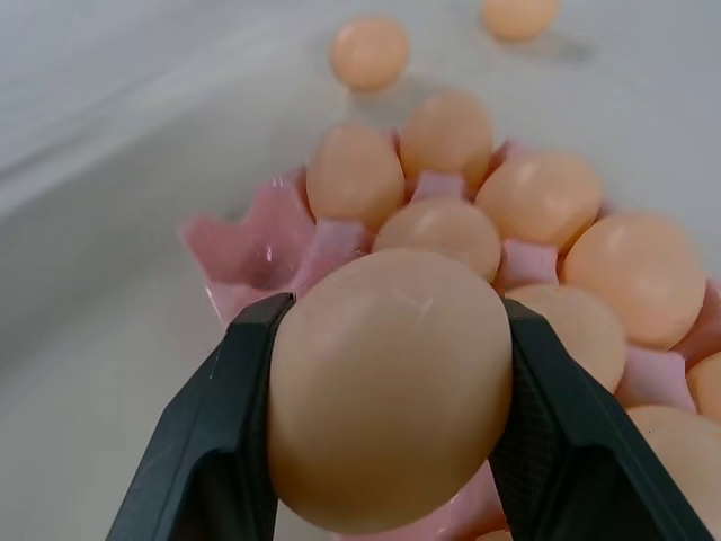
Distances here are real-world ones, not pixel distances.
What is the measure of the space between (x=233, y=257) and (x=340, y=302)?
10.4cm

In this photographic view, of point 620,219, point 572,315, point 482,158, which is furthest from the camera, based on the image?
point 482,158

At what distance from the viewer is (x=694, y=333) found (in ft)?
0.427

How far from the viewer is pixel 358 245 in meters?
0.152

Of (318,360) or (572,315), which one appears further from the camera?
(572,315)

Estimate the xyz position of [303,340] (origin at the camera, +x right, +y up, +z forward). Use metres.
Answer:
(-0.008, -0.011, 0.068)

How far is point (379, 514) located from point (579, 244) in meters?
0.112

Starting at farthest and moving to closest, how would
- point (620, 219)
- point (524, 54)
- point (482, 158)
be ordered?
point (524, 54) → point (482, 158) → point (620, 219)

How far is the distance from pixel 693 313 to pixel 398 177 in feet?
0.335

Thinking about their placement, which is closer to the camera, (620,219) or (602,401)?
(602,401)

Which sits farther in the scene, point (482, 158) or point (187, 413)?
point (482, 158)

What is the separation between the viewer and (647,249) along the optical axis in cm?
12.9

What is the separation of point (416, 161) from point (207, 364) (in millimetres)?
133

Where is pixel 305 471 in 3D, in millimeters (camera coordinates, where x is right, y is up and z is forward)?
(-7, -29, 64)

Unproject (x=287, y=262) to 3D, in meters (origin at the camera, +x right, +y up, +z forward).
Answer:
(-0.026, 0.002, 0.173)

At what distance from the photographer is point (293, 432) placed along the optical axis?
6.4 cm

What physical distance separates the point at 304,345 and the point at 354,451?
0.017 metres

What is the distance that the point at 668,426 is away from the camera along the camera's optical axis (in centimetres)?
9.8

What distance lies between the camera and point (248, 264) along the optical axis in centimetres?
16.8

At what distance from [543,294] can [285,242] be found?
0.096 meters

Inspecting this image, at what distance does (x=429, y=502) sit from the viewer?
6.7 cm

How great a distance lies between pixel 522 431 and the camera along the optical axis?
0.219 ft

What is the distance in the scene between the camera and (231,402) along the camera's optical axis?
2.38 inches
